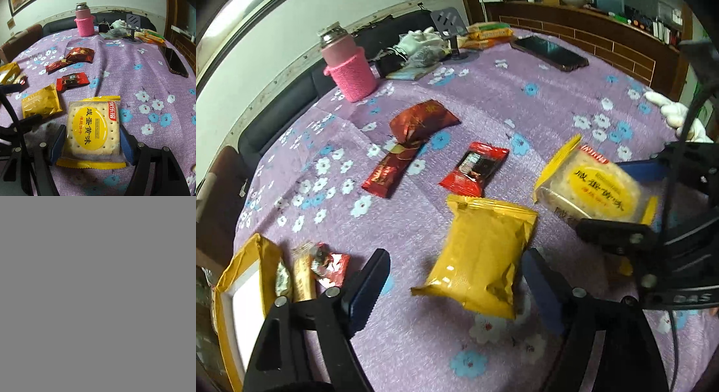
Between the surface at [49, 119] and the biscuit pack at [92, 128], the one more in the foreground is the biscuit pack at [92, 128].
The distance from the camera to the surface at [160, 123] is twelve centimetres.
The distance from the camera to the surface at [165, 95] exceeds that to the surface at [138, 148] by eight centimetres.
The image puts the surface at [136, 84] at a depth of seventeen centimetres.
The depth of the surface at [110, 37] is thirty-two centimetres.
